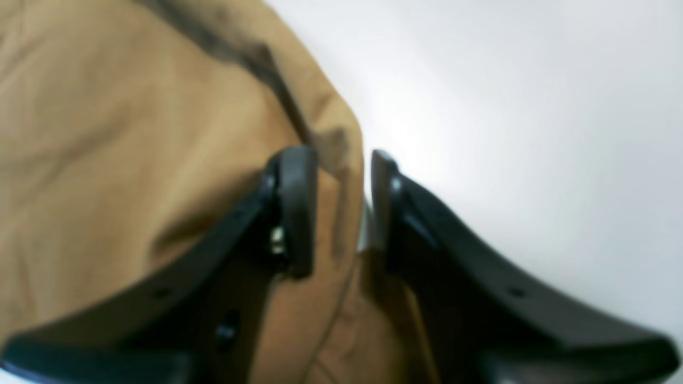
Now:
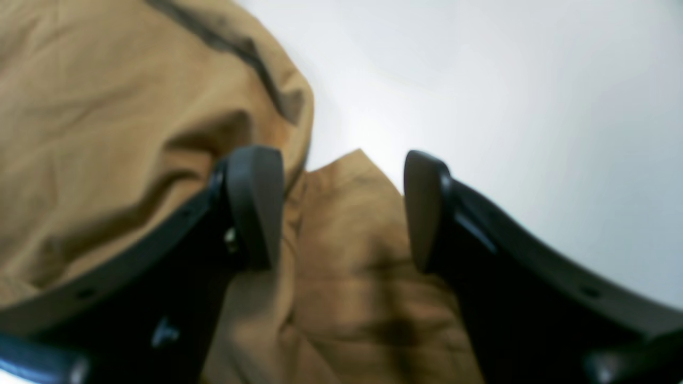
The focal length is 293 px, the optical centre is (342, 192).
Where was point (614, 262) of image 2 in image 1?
out of view
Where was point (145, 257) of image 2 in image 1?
on the gripper
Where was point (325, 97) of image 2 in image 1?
[376, 125]
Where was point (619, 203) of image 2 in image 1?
out of view
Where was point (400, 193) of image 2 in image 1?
hidden
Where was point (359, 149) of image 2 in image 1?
hidden
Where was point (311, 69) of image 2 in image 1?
[352, 81]
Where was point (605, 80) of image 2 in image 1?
out of view
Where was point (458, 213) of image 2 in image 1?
on the gripper
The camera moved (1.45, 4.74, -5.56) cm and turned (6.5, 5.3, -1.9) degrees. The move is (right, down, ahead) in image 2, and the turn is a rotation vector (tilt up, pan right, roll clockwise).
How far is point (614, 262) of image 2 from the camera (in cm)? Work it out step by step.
Same point in image 1: out of view, so can't triangulate
Depth ≈ 16.1 cm
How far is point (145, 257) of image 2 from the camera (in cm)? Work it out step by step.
Same point in image 1: it moves with the camera, so can't triangulate
Depth ≈ 6.3 cm
